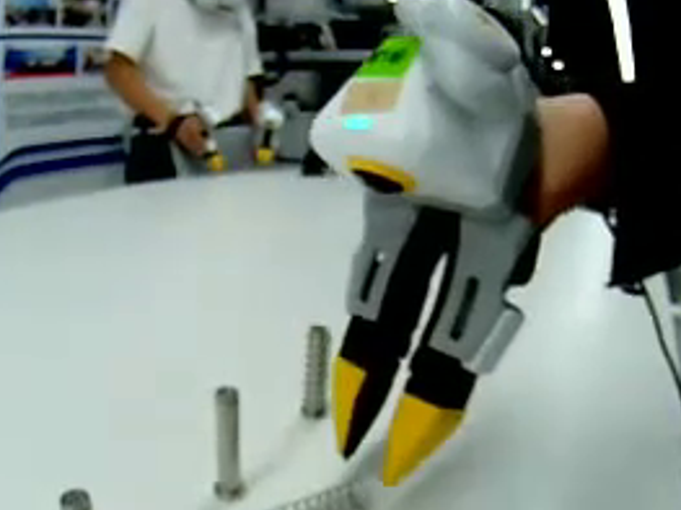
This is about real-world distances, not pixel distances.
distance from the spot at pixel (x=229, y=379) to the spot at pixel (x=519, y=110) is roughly 267mm
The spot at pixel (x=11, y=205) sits 2089mm from the camera.
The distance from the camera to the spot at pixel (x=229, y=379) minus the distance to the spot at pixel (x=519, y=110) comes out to 174mm.
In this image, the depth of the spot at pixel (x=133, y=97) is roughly 1481mm.
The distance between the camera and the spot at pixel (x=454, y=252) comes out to 235mm.
